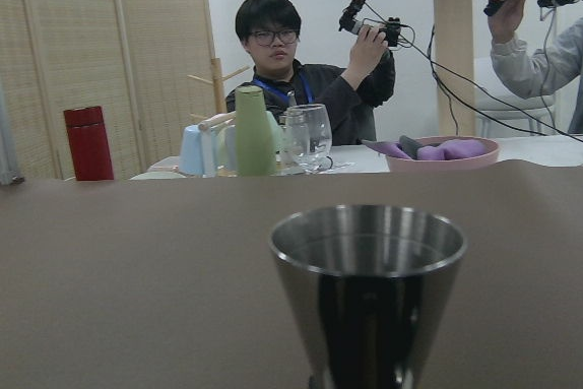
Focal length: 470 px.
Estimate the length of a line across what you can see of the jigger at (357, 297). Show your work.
True size: about 5.1 cm
Edge pixels: (288, 297), (447, 297)
Size in pixels = 447 - 288 = 159 px
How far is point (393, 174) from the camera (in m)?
0.665
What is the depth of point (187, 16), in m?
2.061
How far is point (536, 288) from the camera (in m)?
0.339
